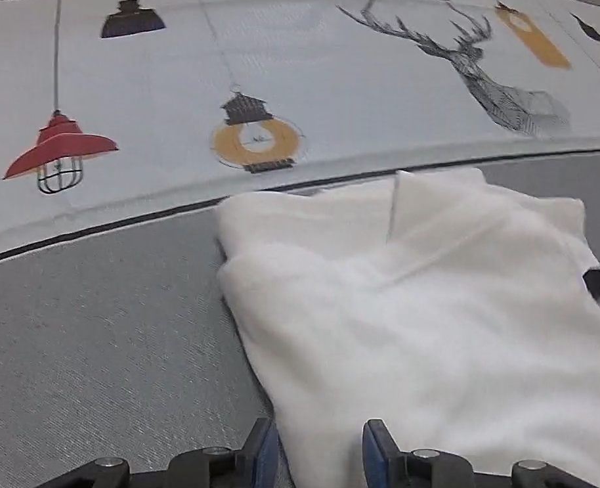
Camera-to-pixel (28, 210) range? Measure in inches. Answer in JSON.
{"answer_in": 10.4}

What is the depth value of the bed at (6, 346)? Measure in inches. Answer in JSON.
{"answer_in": 8.6}

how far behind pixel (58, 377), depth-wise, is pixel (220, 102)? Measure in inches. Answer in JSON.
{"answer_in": 4.9}

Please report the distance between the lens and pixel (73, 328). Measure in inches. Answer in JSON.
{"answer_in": 9.1}

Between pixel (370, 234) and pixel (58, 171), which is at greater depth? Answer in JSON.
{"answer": "pixel (58, 171)"}

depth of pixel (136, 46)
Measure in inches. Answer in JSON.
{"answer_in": 14.3}

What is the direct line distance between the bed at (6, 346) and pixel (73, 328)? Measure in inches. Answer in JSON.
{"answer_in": 1.6}

